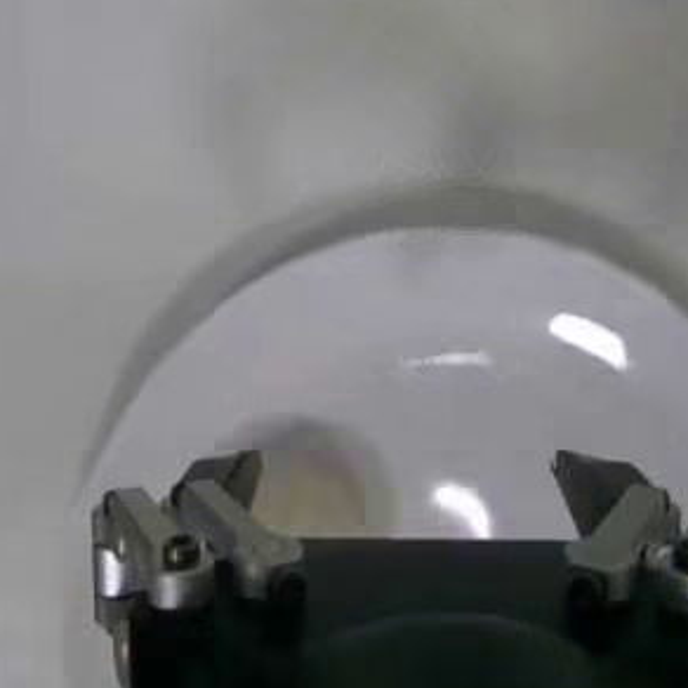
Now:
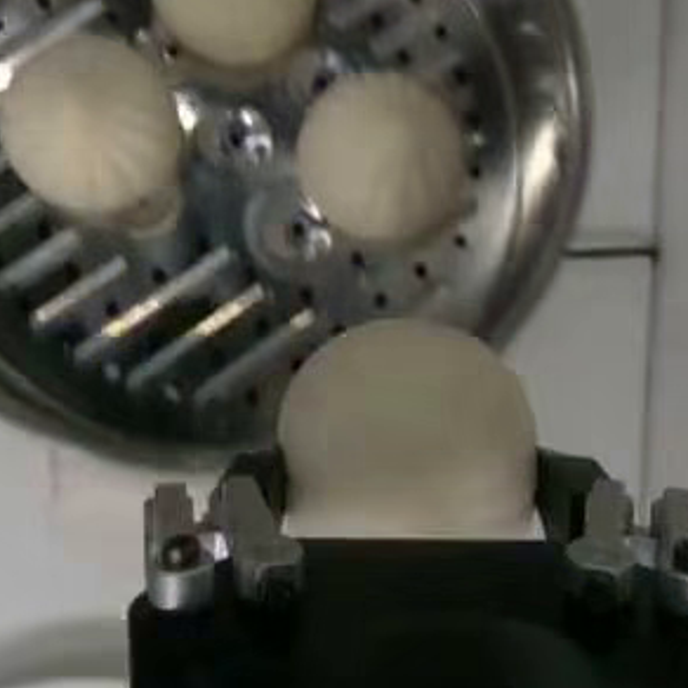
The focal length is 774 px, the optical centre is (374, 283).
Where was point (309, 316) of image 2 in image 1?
out of view
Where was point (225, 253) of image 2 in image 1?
out of view
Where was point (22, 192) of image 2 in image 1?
out of view
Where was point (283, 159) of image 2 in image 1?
out of view
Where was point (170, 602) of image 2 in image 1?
on the gripper
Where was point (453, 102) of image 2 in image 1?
out of view
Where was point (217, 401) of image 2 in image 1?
out of view
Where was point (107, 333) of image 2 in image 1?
out of view
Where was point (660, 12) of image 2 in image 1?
out of view
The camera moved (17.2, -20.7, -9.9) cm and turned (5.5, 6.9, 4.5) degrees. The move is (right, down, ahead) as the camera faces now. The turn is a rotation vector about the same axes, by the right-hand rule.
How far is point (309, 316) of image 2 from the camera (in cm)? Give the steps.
Same point in image 1: out of view, so can't triangulate
Depth by eye ≈ 36.0 cm
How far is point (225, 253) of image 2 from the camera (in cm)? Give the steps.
Same point in image 1: out of view, so can't triangulate
Depth by eye ≈ 35.8 cm
